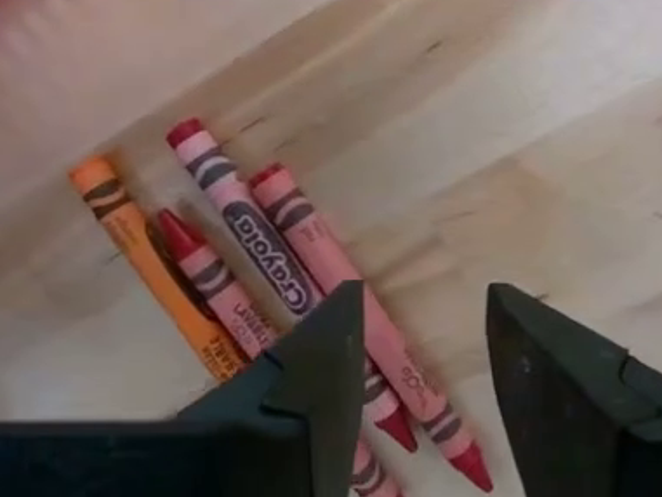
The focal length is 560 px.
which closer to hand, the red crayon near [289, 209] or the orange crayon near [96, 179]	the red crayon
